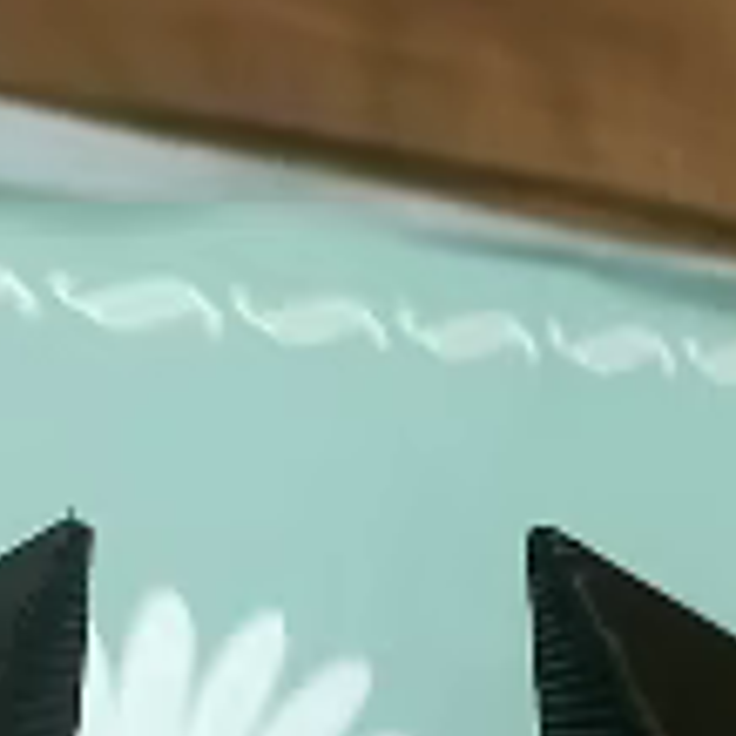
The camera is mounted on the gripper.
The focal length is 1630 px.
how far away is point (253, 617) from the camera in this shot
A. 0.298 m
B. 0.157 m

A.

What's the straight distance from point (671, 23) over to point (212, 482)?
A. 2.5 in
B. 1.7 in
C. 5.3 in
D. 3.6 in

C.

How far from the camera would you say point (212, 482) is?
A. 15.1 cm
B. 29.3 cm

B.

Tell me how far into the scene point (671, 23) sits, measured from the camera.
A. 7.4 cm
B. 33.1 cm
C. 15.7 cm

B.

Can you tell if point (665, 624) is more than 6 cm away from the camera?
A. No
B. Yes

B.

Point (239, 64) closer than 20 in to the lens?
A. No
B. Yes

B.

